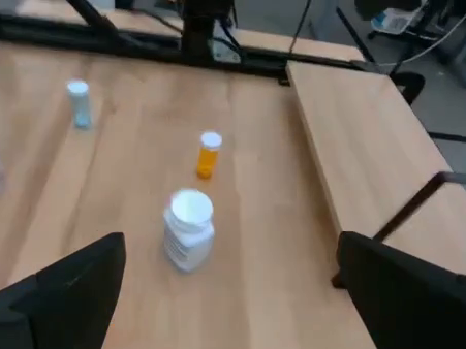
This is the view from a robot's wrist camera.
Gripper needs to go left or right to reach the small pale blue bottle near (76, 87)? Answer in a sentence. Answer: To line up with the small pale blue bottle near (76, 87), the gripper must shift left.
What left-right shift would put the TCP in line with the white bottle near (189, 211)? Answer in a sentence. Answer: The TCP must translate sideways to align with the white bottle near (189, 211), by 0.019 m to the left.
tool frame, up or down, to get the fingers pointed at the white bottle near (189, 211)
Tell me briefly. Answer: The gripper should go down.
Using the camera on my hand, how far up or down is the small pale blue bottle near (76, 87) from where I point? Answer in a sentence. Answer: To line the gripper up with the small pale blue bottle near (76, 87) in its own frame, it must move 0.026 m up.
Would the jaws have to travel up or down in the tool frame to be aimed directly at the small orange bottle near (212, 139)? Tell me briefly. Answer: Move down.
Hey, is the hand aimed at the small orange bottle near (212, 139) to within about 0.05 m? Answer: yes
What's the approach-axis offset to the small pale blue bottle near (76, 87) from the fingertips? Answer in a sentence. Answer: Looking down the gripper's axis, the fingertips are behind the small pale blue bottle near (76, 87) by 0.350 m.
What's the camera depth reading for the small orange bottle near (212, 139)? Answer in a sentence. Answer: Judging by eye, the small orange bottle near (212, 139) is 0.399 m from the camera.
